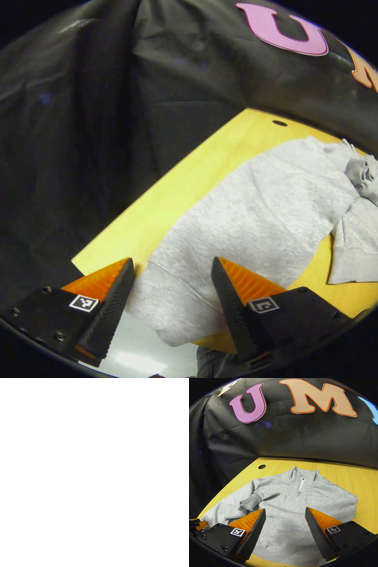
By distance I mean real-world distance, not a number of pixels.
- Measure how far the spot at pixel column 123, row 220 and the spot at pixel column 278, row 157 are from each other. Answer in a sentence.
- Between the spot at pixel column 123, row 220 and the spot at pixel column 278, row 157, the distance is 0.290 metres.
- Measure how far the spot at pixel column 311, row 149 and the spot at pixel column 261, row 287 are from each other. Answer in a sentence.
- Between the spot at pixel column 311, row 149 and the spot at pixel column 261, row 287, the distance is 0.367 metres.
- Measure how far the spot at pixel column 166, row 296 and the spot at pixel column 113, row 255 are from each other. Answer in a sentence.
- Between the spot at pixel column 166, row 296 and the spot at pixel column 113, row 255, the distance is 0.079 metres.
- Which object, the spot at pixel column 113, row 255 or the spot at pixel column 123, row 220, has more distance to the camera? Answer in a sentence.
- As for the spot at pixel column 113, row 255 and the spot at pixel column 123, row 220, the farther away is the spot at pixel column 123, row 220.
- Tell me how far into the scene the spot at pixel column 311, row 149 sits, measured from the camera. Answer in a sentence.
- In this image, the depth of the spot at pixel column 311, row 149 is roughly 0.303 metres.
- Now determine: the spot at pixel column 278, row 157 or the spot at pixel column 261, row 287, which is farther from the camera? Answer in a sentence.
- Checking the spot at pixel column 278, row 157 against the spot at pixel column 261, row 287, the farther from the camera turns out to be the spot at pixel column 278, row 157.
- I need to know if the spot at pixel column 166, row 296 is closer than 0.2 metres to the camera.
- Yep.
